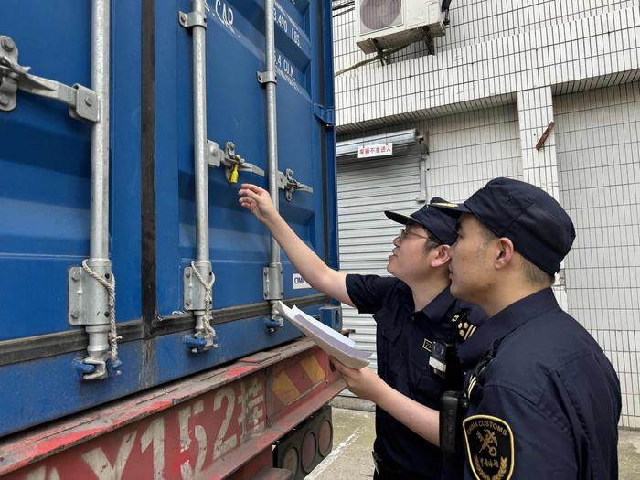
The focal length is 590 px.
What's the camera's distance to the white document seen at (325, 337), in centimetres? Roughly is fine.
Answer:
Estimated at 122 cm.
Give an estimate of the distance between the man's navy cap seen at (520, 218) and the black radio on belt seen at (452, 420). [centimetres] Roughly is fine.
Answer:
roughly 40 cm
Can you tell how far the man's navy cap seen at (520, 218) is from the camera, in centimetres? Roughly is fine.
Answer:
Its depth is about 106 cm.
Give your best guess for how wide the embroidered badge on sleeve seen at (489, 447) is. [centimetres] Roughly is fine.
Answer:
That'd be about 8 cm.
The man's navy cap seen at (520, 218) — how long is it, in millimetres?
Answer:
It comes to about 262 mm.
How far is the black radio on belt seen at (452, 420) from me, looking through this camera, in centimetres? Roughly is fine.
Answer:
I'd say 113 cm.
